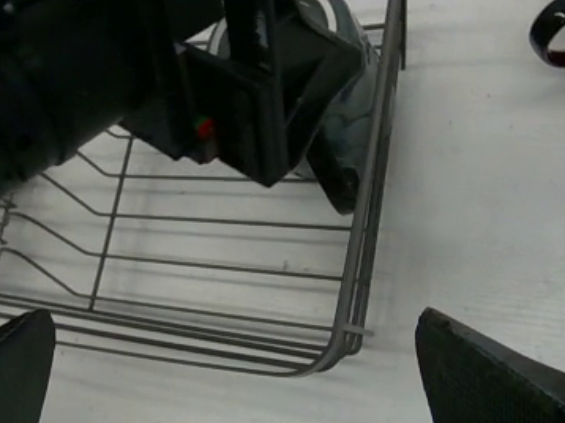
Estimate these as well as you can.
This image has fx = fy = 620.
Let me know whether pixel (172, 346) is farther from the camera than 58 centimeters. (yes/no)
No
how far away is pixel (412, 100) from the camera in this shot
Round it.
40 centimeters
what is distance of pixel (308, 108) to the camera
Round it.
25 centimeters
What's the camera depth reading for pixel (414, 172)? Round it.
39 centimeters
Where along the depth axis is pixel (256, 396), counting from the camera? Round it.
38 centimeters
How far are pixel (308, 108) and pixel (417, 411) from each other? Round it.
19 centimeters
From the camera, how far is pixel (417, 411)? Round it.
35 centimeters
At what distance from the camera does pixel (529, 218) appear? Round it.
35 centimeters
